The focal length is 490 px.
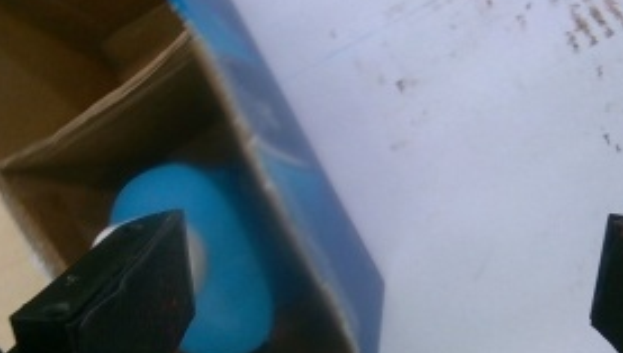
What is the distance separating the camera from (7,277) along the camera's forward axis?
401mm

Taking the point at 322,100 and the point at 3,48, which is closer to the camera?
the point at 3,48

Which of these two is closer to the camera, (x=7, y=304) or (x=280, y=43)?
(x=280, y=43)

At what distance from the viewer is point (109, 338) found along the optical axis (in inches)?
2.73

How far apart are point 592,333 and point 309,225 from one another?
259mm

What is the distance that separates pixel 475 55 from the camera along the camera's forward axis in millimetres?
335

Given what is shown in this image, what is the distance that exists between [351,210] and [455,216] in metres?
0.074

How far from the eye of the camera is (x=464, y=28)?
33.6cm

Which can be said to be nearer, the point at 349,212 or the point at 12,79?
the point at 12,79

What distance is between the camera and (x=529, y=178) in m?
0.333

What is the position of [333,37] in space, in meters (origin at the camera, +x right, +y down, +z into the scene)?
(0.016, -0.098, 0.349)

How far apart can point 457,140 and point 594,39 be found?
0.114m

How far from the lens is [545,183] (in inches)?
13.04

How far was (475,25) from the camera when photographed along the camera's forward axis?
334 mm

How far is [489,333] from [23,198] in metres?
0.299

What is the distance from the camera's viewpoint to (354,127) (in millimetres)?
348

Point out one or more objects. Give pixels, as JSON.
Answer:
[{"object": "blue bottle", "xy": [205, 259]}]

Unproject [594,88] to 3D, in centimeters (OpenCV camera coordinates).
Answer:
(19.4, -6.0, 32.5)
